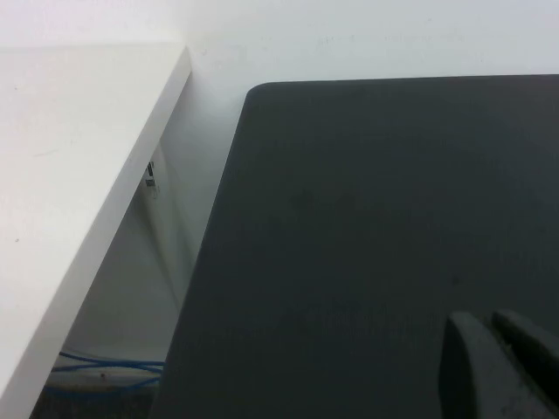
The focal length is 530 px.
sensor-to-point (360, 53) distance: 58.0 centimeters
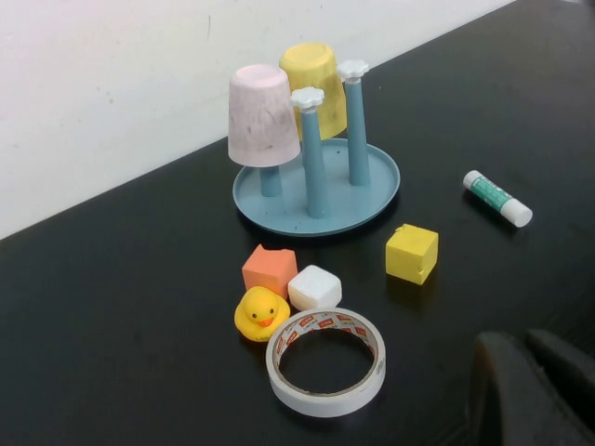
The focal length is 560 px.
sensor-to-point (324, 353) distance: 45.9 centimeters
